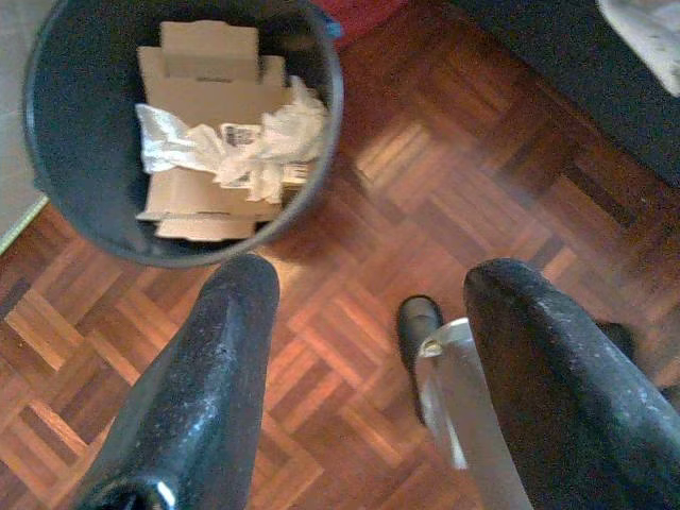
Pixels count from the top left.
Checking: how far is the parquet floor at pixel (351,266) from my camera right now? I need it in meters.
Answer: Around 0.653 meters
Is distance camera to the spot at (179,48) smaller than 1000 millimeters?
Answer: Yes
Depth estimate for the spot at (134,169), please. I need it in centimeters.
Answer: Around 51.6 centimeters
